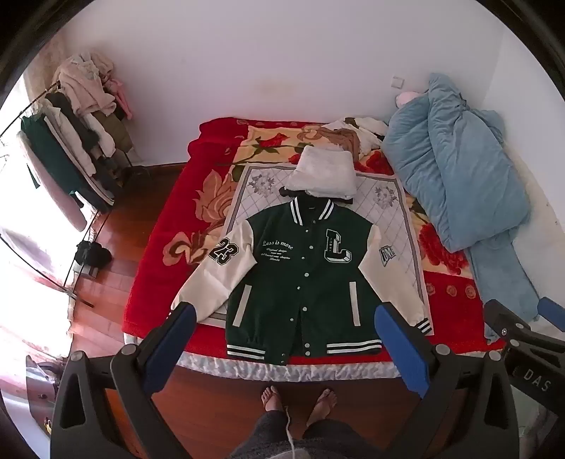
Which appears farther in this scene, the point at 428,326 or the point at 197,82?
the point at 197,82

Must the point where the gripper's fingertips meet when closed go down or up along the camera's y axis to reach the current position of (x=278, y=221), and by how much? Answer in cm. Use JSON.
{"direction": "up", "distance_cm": 10.2}

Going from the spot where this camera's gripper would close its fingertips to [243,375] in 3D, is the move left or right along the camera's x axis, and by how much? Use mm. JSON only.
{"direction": "left", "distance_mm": 133}

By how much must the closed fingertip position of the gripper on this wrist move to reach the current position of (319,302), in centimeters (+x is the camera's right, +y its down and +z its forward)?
(12.3, 18.2, 57.8)

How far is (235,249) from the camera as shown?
81.4 cm

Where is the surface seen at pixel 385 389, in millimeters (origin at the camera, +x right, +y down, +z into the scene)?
(541, 803, 857)

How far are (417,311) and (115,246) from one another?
192.6cm

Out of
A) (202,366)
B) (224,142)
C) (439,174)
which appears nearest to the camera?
(202,366)

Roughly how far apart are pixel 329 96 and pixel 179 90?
3.252 feet

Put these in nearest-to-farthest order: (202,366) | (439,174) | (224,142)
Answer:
(202,366) → (439,174) → (224,142)

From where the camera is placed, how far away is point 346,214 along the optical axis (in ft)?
3.009

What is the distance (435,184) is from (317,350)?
90.6 cm

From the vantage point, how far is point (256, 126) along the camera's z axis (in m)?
1.289

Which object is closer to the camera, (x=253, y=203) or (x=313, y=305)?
(x=313, y=305)

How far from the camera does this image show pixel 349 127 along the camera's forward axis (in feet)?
3.964

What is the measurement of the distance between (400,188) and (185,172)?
3.831 ft

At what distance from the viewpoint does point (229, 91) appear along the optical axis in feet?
3.756

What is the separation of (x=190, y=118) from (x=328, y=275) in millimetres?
1403

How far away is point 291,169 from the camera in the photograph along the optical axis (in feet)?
3.546

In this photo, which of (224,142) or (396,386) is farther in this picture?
(224,142)

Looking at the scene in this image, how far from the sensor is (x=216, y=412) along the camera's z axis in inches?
32.63

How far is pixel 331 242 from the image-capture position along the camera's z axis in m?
0.858

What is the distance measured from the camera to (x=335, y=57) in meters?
0.901

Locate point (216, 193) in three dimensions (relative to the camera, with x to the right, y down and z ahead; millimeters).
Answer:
(-323, -218, 1007)

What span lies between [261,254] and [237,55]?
115.0 centimetres

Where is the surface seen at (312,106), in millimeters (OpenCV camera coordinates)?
(191, -849, 1216)

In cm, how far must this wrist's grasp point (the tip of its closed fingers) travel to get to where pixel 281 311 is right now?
60.6
